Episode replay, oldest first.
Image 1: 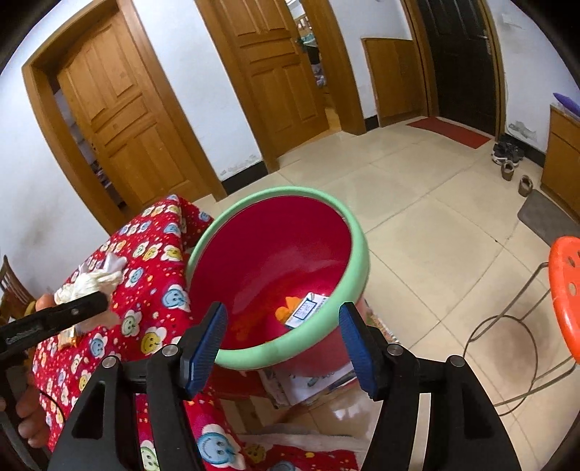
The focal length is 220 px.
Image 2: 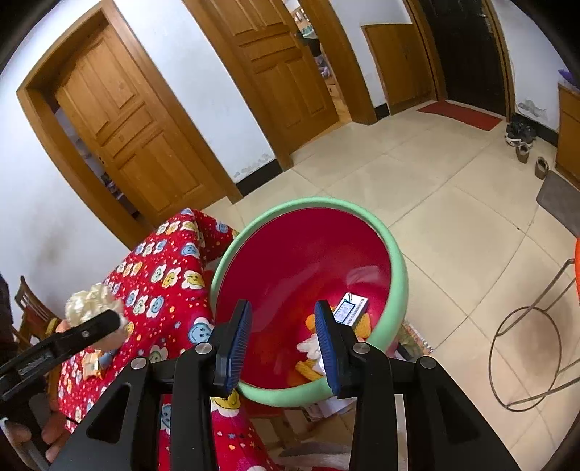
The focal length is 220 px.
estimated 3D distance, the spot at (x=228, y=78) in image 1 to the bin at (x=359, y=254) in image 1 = 150 centimetres.
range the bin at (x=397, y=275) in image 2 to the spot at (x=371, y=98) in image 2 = 196 centimetres.
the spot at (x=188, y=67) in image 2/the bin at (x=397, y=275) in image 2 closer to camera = The bin at (x=397, y=275) in image 2.
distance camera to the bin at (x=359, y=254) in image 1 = 19 centimetres.
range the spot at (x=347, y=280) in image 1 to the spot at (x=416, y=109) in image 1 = 255 centimetres.
